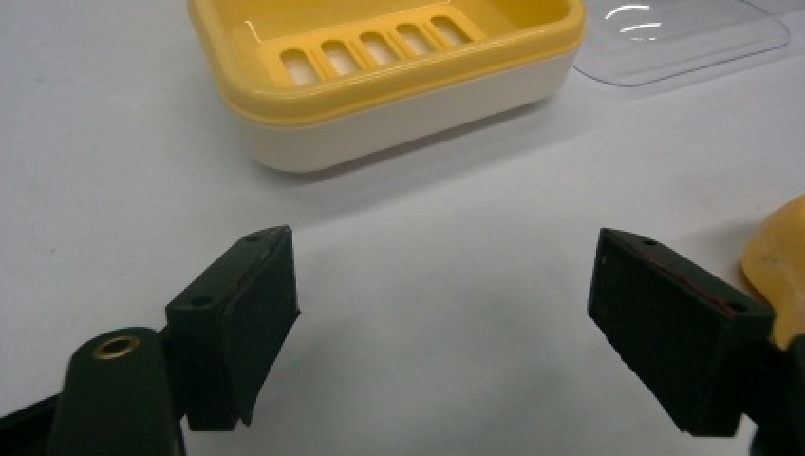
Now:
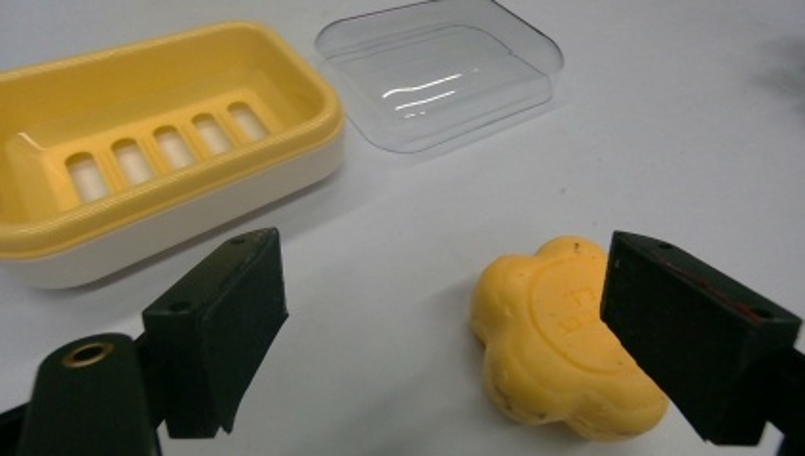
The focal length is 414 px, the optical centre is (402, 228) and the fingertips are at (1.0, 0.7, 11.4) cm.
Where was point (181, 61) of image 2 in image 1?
out of view
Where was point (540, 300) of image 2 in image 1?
out of view
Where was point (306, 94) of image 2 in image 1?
[539, 0]
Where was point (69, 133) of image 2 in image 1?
[284, 29]
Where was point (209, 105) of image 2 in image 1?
[413, 16]
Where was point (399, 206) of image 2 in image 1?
[624, 139]
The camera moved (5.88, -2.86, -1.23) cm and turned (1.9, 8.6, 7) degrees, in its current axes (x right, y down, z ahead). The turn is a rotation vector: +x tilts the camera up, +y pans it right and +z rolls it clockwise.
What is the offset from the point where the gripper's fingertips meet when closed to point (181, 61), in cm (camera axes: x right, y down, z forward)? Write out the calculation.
Match in image 1: out of view, so can't triangulate
Depth by eye ≈ 18.9 cm
Right of the camera = (x − centre x) × depth / focal length = (181 − 402) × 18.9 / 414 = -10.1 cm
Down from the camera = (y − centre y) × depth / focal length = (61 − 228) × 18.9 / 414 = -7.6 cm
Offset = (right, down, depth) − fingertips = (-10.1, -7.6, 18.9) − (1.0, 0.7, 11.4) = (-11.1, -8.3, 7.5) cm
Would the fingertips close on that exact spot? no
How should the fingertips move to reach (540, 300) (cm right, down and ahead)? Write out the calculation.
Match in image 1: out of view, so can't triangulate
Depth by eye ≈ 12.4 cm
Right of the camera = (x − centre x) × depth / focal length = (540 − 402) × 12.4 / 414 = 4.1 cm
Down from the camera = (y − centre y) × depth / focal length = (300 − 228) × 12.4 / 414 = 2.2 cm
Offset = (right, down, depth) − fingertips = (4.1, 2.2, 12.4) − (1.0, 0.7, 11.4) = (3.1, 1.5, 1.0) cm
Would the fingertips close on that exact spot? maybe
